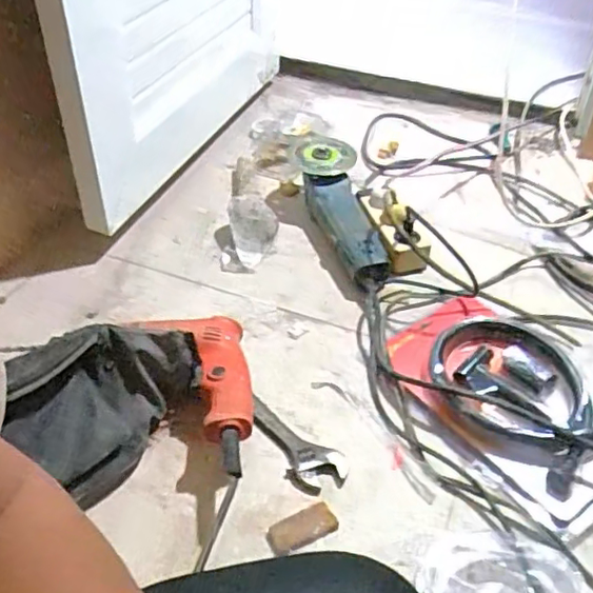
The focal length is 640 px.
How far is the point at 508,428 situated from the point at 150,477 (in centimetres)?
36.5

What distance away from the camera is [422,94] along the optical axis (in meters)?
1.25

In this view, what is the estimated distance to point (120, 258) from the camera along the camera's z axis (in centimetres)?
90.1

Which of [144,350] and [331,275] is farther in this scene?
[331,275]

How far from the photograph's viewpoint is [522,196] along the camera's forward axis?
3.319ft

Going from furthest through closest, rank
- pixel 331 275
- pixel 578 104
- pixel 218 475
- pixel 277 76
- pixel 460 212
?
1. pixel 277 76
2. pixel 578 104
3. pixel 460 212
4. pixel 331 275
5. pixel 218 475

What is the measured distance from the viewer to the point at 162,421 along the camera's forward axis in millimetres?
672

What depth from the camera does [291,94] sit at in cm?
132.6

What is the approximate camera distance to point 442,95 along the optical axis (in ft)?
4.02

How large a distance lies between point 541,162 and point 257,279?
56.6 cm

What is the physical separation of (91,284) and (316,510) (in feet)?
1.44

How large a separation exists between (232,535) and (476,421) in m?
0.27

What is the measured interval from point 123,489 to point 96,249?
14.60 inches

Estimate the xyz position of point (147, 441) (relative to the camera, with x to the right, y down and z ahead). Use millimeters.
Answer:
(-151, 148, 657)

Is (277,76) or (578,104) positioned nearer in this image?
(578,104)

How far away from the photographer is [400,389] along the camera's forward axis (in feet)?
2.30

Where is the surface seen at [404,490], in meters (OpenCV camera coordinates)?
(0.107, 0.192, 0.634)

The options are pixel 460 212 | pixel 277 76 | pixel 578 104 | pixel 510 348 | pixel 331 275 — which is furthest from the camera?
pixel 277 76

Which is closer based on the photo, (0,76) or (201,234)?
(0,76)

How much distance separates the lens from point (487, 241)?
2.998 feet

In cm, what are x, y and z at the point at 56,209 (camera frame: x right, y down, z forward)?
(-32.0, -11.7, 86.2)

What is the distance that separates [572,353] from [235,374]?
1.236 ft

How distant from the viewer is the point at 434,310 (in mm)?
813
